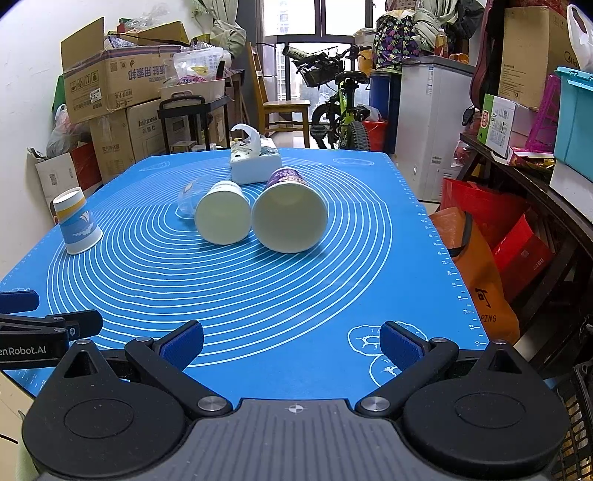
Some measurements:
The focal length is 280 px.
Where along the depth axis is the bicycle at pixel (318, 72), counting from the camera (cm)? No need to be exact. 126 cm
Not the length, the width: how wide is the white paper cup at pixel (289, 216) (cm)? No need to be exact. 8 cm
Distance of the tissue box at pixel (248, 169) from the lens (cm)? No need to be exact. 45 cm
